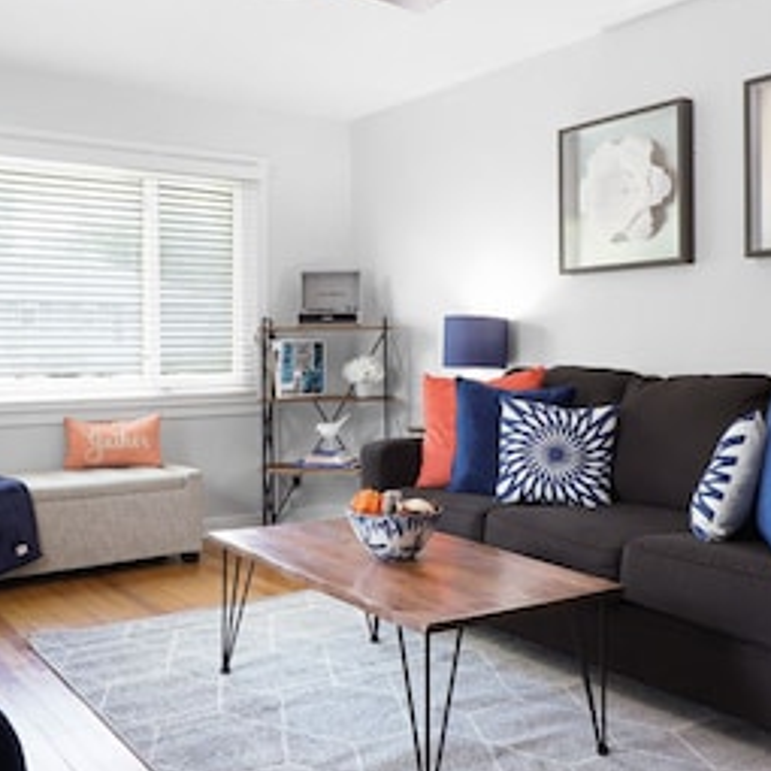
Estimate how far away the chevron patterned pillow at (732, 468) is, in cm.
273.6
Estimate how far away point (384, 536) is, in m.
2.66
